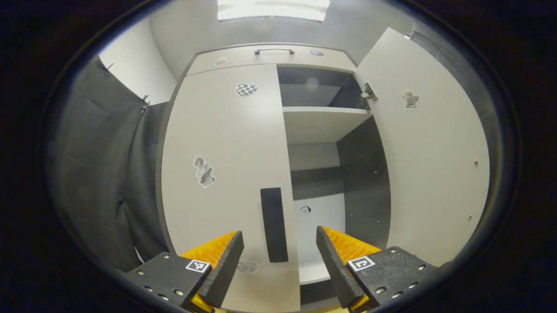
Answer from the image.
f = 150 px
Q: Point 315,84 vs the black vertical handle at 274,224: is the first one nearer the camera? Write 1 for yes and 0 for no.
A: 0
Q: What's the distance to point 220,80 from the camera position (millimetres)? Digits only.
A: 310
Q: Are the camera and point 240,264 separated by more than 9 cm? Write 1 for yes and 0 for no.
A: 1
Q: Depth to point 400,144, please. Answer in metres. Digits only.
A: 0.248
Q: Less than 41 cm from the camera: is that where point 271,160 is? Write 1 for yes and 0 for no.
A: 1
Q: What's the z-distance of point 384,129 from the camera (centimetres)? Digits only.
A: 29.7
